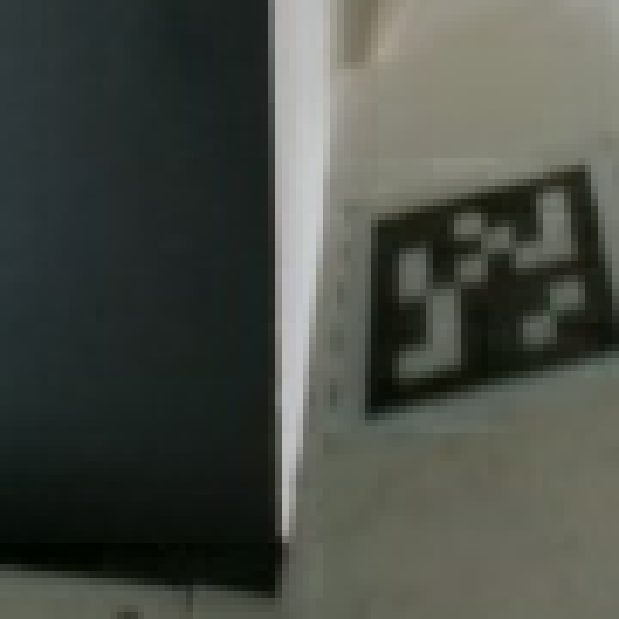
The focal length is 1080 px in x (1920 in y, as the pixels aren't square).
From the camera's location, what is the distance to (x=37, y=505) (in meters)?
0.176

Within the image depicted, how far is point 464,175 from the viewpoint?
99 millimetres

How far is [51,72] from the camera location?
15.9 cm

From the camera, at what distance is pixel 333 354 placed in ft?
0.282

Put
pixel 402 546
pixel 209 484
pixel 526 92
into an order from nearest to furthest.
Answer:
pixel 402 546, pixel 526 92, pixel 209 484

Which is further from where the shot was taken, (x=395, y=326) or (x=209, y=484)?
(x=209, y=484)

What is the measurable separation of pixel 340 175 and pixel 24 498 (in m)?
0.088

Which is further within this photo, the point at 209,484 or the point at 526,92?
the point at 209,484

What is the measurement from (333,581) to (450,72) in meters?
0.051

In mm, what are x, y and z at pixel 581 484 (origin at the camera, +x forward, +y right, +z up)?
(70, 18, -7)

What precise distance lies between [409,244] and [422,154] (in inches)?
0.44

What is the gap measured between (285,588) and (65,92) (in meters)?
0.098

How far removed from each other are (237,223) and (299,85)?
39 millimetres

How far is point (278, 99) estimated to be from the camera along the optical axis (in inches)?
4.93

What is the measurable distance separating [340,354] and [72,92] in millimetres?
85

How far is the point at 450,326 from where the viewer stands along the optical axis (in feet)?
0.278

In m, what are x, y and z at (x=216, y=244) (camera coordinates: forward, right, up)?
(0.163, -0.014, 0.006)

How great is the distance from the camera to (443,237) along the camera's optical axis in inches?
3.67

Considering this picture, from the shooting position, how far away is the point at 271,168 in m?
0.160

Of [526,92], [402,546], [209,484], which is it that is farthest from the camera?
[209,484]

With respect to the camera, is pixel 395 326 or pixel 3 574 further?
pixel 3 574

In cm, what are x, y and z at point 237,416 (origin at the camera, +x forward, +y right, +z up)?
(17.0, -1.1, -0.9)

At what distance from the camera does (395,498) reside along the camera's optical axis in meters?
0.074
